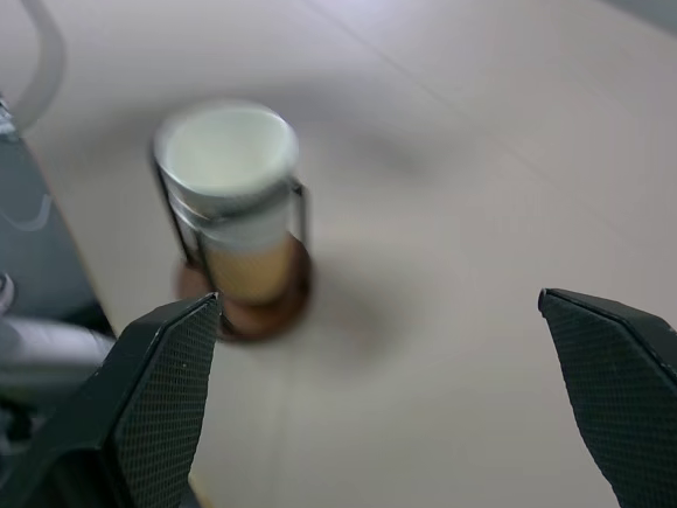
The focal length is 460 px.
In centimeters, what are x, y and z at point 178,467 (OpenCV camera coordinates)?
(-2.6, 3.5, 7.6)

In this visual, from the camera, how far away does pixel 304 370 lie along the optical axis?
1.044ft

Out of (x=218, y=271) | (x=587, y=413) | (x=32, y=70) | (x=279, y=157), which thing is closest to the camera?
(x=587, y=413)

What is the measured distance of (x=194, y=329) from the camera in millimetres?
88

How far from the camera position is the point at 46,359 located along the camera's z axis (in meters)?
0.488

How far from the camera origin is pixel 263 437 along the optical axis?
0.955 feet

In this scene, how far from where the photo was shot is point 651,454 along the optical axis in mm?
69

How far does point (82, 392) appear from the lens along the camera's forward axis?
0.210 ft

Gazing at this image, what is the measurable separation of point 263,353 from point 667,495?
276 millimetres

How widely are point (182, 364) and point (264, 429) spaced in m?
0.234

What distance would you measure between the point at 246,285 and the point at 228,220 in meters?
0.081

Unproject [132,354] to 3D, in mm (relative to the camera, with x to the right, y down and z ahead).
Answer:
(-31, 15, 70)

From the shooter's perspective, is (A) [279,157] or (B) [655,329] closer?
(B) [655,329]

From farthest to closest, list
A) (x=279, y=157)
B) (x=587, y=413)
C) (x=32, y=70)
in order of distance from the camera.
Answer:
(x=32, y=70) > (x=279, y=157) > (x=587, y=413)

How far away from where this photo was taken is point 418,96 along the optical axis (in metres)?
0.511

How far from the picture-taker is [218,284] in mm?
298

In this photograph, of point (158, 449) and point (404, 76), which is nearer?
point (158, 449)

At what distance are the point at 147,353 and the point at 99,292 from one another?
1.018 ft

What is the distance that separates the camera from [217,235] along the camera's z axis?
233 mm

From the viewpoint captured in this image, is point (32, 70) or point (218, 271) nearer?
point (218, 271)

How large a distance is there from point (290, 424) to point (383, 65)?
417 mm

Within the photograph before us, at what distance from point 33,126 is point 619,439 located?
51.7 cm

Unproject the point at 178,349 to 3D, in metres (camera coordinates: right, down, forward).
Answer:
(-0.027, 0.016, 0.079)
